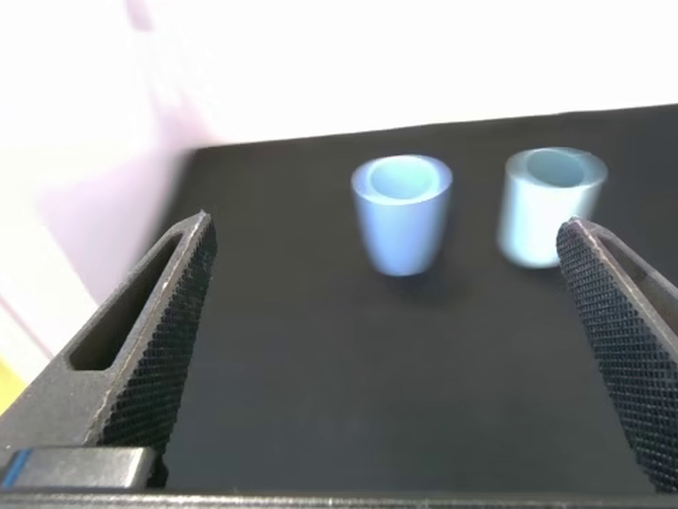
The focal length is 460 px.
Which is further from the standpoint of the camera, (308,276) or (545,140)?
(545,140)

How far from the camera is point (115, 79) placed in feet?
1.81

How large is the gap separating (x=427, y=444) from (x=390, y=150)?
0.44 metres

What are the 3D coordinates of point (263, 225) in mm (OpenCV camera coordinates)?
(-93, -36, 568)

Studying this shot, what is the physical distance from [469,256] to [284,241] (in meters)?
0.21

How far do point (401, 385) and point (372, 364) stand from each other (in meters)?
0.03

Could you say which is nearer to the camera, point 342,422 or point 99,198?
point 342,422

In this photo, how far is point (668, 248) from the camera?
17.62 inches

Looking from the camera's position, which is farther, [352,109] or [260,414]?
[352,109]

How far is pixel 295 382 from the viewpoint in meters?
0.39

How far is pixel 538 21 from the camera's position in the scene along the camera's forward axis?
2.024ft

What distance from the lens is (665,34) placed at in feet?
2.04

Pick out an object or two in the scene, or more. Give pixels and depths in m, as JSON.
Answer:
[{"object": "light blue cup", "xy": [403, 212], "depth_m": 0.399}, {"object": "teal-green cup", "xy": [551, 205], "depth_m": 0.394}]

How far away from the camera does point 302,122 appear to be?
713 mm

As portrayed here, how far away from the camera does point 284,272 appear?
19.65 inches

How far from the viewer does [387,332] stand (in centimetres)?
41.9

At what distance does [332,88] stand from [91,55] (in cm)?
31.8

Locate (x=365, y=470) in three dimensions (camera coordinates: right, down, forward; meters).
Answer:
(0.019, 0.155, 0.328)
